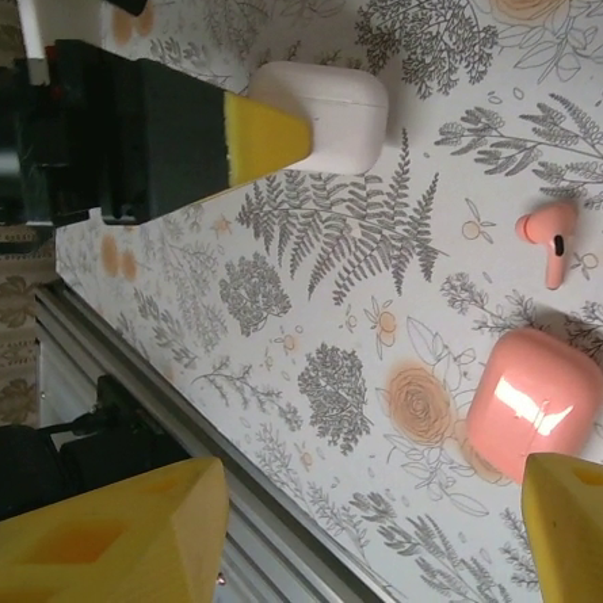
**Question:** Which of the image's two halves, right or left, should you print if you want the part of the coral case at 534,407 out of the print?
**Answer:** left

**Question:** Hooking the coral bud at 552,240 and towing it leftward across the picture would take it which way, away from the centre or toward the centre?
**Answer:** toward the centre

**Question:** Moving sideways, through which edge could the coral bud at 552,240 leave the frame only after the longer trip: right or left?
**Answer:** left

**Question:** Is a leftward sweep from the image centre the one that risks meeting the coral case at 534,407?
**Answer:** no

